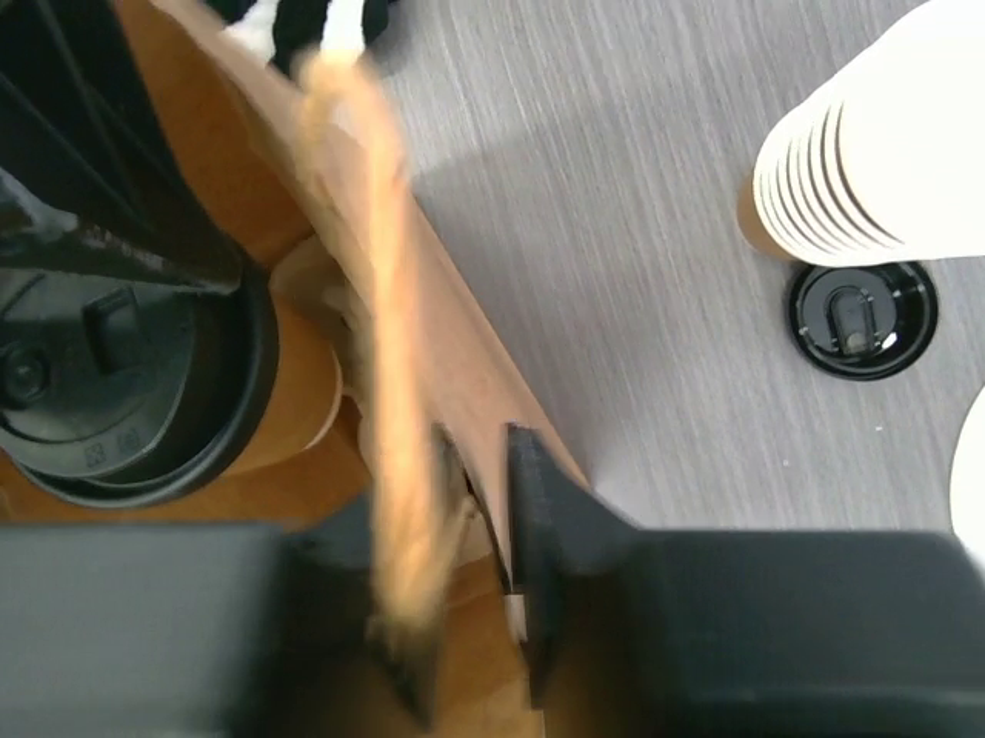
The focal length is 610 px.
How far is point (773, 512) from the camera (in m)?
0.41
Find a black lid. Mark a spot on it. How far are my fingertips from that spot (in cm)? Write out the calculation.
Where the fingertips would meet: pixel (483, 441), depth ≈ 14.9 cm
Black lid: pixel (864, 322), depth ≈ 39.1 cm
Ahead = object depth - fingertip depth = 39.1 - 14.9 = 24.2 cm
Right of the fingertips ≈ 24.4 cm
Down from the fingertips ≈ -4.8 cm
Distance = √(ahead² + right² + down²) = √(24.2² + 24.4² + (-4.8)²) = 34.7 cm
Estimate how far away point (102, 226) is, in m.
0.11
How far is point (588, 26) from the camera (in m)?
0.40
